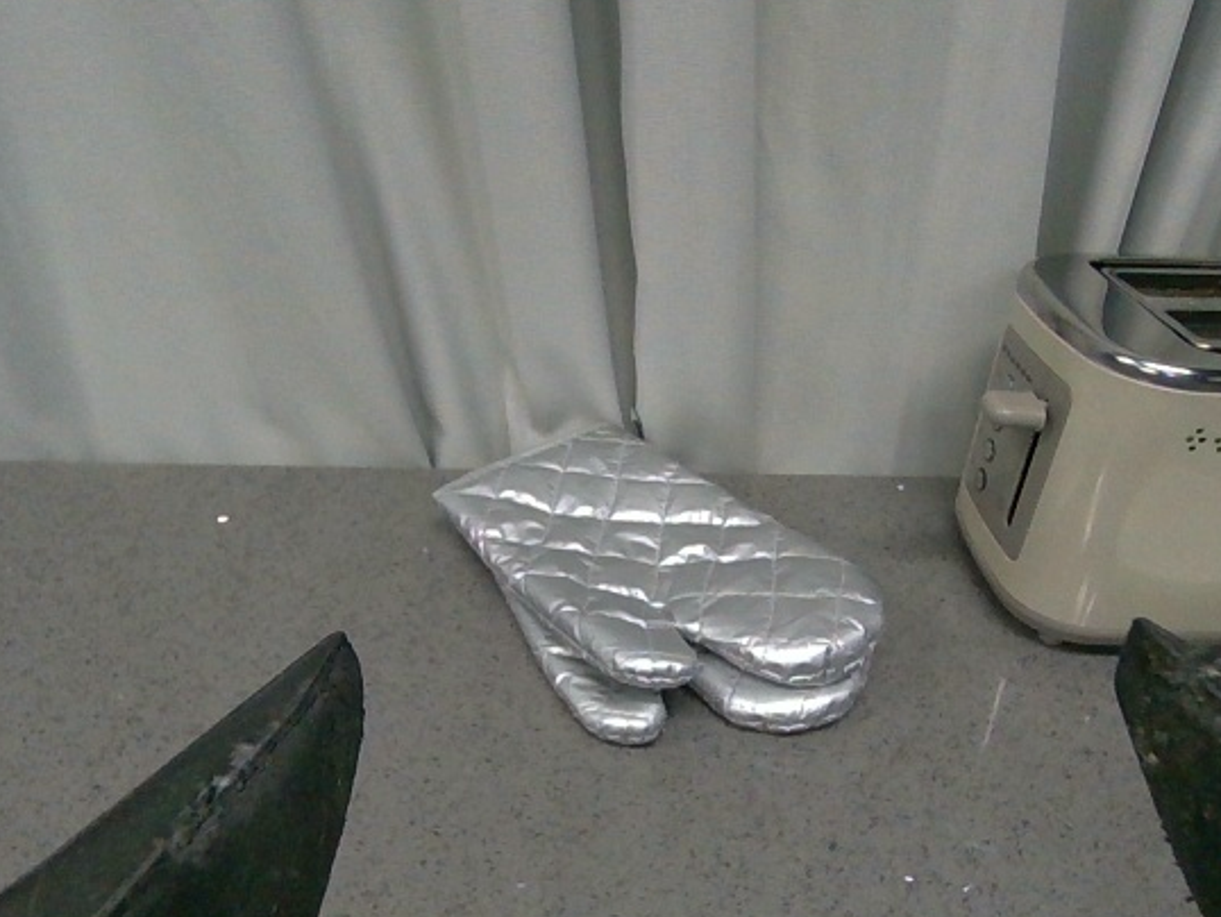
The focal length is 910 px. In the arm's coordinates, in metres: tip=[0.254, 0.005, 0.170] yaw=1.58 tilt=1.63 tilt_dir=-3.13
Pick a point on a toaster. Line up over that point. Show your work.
Toaster: pixel (1167, 468)
Going straight down, the gripper lands: below the picture
Gap right in the picture: about 0.252 m
Gap up in the picture: about 0.315 m
Picture right, in the arm's axes = (cos(yaw), sin(yaw)) = (cos(1.58), sin(1.58)) = (-0.009, 1.000)
Picture up, in the arm's axes = (-sin(yaw), cos(yaw)) = (-1.000, -0.009)
Move = gap right * picture right + gap up * picture up = 0.252 * (-0.009, 1.000) + 0.315 * (-1.000, -0.009) = (-0.317, 0.249) m
Goal = tip + move = (0.254, 0.005) + (-0.317, 0.249) = (-0.063, 0.254) m
Distance to move = sqrt((-0.317)^2 + 0.249^2) = 0.403 m
Lined up before the move (within 0.02 m)? 0.403 >= 0.02, so no
